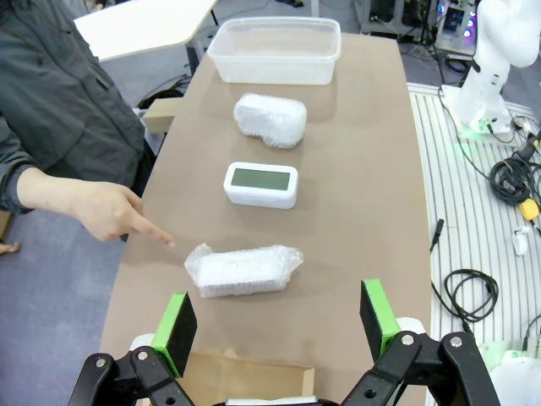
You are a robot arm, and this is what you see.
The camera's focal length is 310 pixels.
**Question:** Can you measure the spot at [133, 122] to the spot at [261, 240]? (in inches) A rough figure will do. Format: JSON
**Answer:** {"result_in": 20}

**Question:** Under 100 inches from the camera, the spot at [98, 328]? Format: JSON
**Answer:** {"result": true}

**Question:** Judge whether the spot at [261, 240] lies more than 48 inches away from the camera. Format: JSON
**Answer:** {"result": false}

